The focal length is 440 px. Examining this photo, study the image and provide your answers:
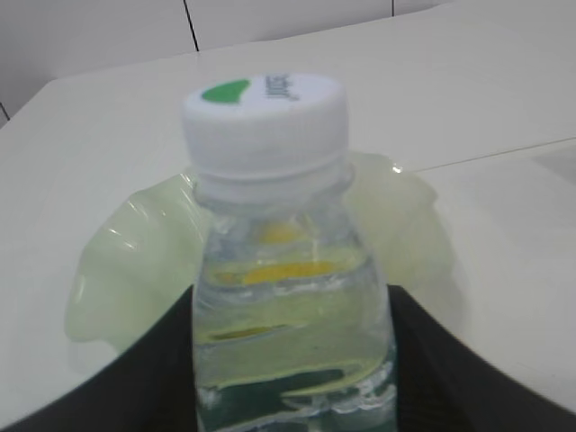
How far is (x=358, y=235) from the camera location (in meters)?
0.301

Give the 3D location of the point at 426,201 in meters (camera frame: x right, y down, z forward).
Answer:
(0.083, 0.000, 0.267)

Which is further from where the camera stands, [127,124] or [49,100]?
[49,100]

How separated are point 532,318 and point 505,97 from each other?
1.060 feet

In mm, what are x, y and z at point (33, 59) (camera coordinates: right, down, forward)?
(-478, -266, 840)

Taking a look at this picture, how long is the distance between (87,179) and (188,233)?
221 mm

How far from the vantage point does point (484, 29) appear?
719mm

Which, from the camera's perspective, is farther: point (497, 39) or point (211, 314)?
point (497, 39)

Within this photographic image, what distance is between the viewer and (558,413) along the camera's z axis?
65mm

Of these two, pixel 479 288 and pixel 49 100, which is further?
pixel 49 100

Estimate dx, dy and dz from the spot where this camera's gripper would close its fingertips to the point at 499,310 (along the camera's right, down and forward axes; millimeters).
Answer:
(118, 31, 134)

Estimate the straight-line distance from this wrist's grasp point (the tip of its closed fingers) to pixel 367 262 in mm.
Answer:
173

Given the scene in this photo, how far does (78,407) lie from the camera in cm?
6.7

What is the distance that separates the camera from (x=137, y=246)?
0.955 feet

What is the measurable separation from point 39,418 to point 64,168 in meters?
0.508

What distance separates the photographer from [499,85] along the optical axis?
1.731 ft

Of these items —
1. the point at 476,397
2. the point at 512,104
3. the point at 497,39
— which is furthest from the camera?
the point at 497,39

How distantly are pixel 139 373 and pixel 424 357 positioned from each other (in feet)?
0.172

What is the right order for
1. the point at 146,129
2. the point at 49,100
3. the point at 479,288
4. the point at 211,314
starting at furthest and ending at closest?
the point at 49,100, the point at 146,129, the point at 479,288, the point at 211,314

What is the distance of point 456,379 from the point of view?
0.248ft

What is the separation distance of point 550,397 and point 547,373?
13mm

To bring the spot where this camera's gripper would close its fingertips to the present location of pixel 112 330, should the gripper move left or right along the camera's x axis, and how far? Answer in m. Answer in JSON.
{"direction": "left", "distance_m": 0.093}

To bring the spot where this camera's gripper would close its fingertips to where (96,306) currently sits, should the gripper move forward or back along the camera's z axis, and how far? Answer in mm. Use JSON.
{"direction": "forward", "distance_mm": 122}

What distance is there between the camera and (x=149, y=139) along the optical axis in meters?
0.551

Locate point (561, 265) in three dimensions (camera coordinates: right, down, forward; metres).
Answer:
(0.168, 0.040, 0.276)

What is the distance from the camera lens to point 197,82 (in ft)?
2.357

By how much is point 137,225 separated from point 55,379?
10.2cm
